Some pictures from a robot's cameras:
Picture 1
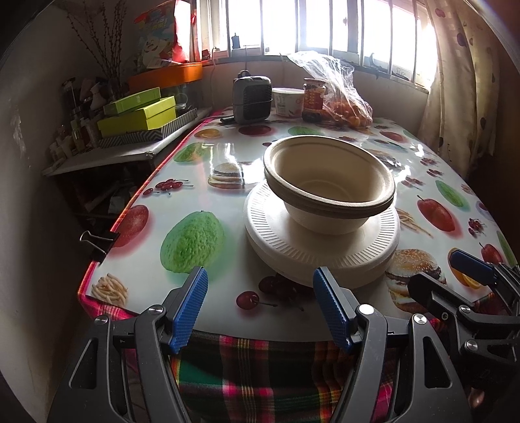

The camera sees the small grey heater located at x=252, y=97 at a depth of 18 inches.
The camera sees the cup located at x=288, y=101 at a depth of 21 inches.
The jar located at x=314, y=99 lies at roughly 19 inches from the camera.
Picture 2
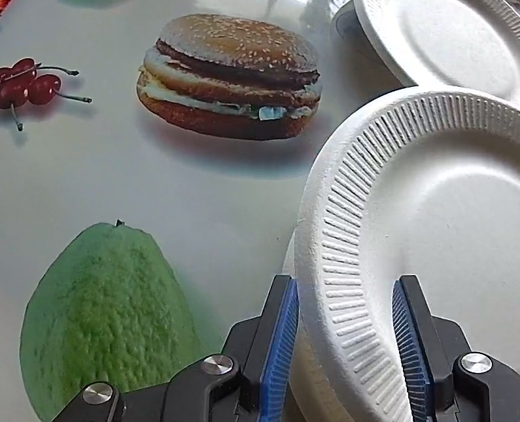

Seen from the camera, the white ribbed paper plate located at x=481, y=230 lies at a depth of 6 inches.
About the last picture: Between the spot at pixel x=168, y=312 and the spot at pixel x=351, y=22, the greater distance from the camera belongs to the spot at pixel x=351, y=22.
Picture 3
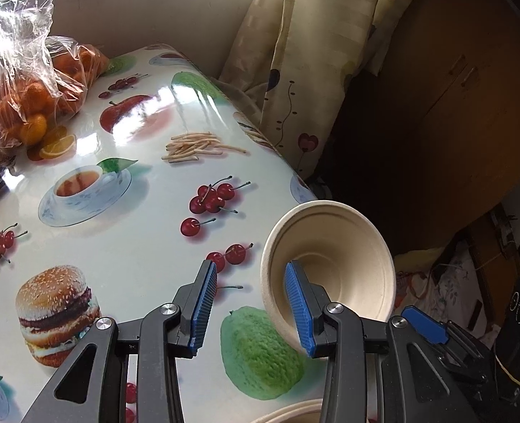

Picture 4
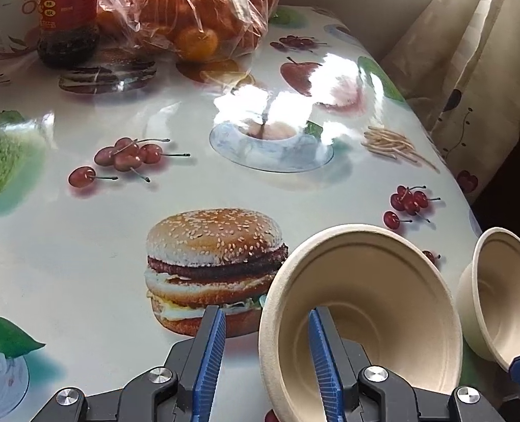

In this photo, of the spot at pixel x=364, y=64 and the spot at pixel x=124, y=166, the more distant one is the spot at pixel x=364, y=64.
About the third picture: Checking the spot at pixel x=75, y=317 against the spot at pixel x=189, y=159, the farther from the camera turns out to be the spot at pixel x=189, y=159.
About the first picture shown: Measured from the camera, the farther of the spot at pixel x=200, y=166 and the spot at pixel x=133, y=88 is the spot at pixel x=133, y=88.
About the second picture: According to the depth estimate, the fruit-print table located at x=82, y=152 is 7 inches from the camera.
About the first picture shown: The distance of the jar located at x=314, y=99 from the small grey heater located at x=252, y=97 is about 7 inches.
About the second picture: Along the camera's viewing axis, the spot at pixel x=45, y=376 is 5 inches out.
